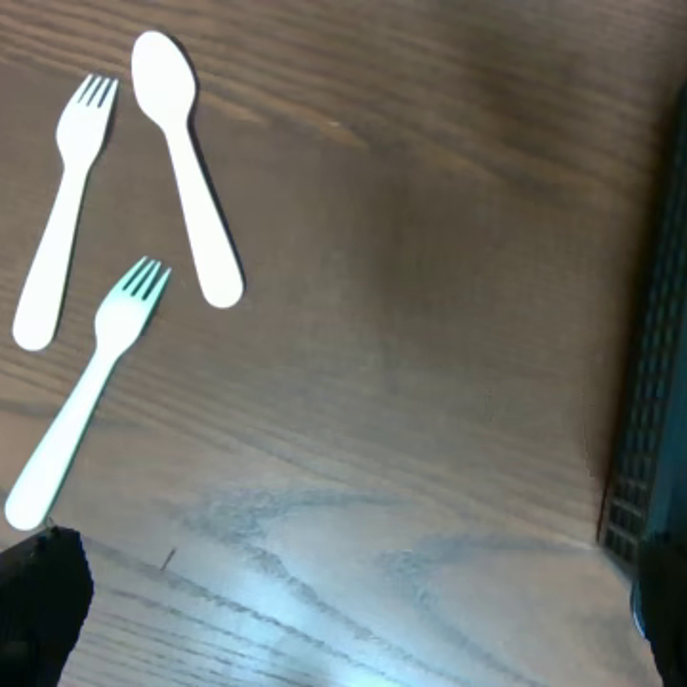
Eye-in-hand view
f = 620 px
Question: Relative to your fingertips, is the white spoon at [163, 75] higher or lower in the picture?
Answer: Higher

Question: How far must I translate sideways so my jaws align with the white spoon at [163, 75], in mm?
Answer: Left by 109 millimeters

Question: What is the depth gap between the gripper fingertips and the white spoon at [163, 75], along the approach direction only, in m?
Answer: About 0.309 meters

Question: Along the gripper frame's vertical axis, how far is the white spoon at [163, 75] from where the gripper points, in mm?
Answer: Up by 56 millimeters

